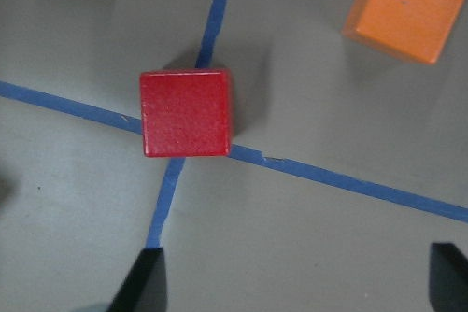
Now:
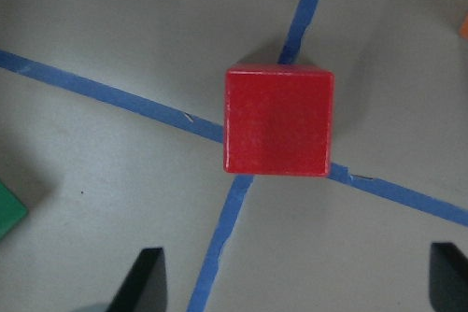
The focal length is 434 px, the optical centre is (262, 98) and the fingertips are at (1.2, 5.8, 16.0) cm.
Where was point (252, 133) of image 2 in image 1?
[165, 123]
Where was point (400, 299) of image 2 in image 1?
[317, 261]
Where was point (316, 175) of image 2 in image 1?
[219, 154]
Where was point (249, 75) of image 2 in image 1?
[158, 76]
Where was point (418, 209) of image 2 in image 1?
[323, 183]
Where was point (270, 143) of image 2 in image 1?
[180, 131]
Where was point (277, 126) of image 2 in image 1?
[185, 116]
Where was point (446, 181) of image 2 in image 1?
[343, 157]
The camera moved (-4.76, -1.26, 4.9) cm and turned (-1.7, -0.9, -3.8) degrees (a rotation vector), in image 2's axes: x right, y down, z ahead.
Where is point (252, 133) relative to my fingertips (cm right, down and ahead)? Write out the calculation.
Match in image 1: (165, 123)
Lens distortion: small
Corrected for the turn = (165, 123) rotated by (1.7, 0.9, 3.8) degrees = (171, 104)
Parallax in x = 171 - 252 = -81 px
Pixels from centre = 171 - 262 = -91 px
Depth = (focal length * move right - pixels from centre * move ahead) / parallax = (434 * (-4.76) - (-91) * 4.9) / (-81) = (-2065.84 - (-445.9)) / (-81) = -1619.94 / (-81) = 20.0 cm
Right of the camera = (x - centre x) * depth / focal length = (252 - 262) * 20.0 / 434 = -0.5 cm
Down from the camera = (y - centre y) * depth / focal length = (133 - 98) * 20.0 / 434 = 1.6 cm
Offset = (right, down, depth) - fingertips = (-0.5, 1.6, 20.0) - (1.2, 5.8, 16.0) = (-1.7, -4.2, 4.0) cm
Is that point where the fingertips would close? no
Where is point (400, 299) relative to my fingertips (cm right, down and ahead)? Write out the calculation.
Match in image 1: (317, 261)
Lens distortion: small
Corrected for the turn = (317, 261) rotated by (1.7, 0.9, 3.8) degrees = (313, 250)
Parallax in x = 313 - 400 = -87 px
Pixels from centre = 313 - 262 = 51 px
Depth = (focal length * move right - pixels from centre * move ahead) / parallax = (434 * (-4.76) - 51 * 4.9) / (-87) = (-2065.84 - 249.9) / (-87) = -2315.74 / (-87) = 26.6 cm
Right of the camera = (x - centre x) * depth / focal length = (400 - 262) * 26.6 / 434 = 8.5 cm
Down from the camera = (y - centre y) * depth / focal length = (299 - 98) * 26.6 / 434 = 12.3 cm
Offset = (right, down, depth) - fingertips = (8.5, 12.3, 26.6) - (1.2, 5.8, 16.0) = (7.3, 6.5, 10.6) cm
Is that point where the fingertips would close? no
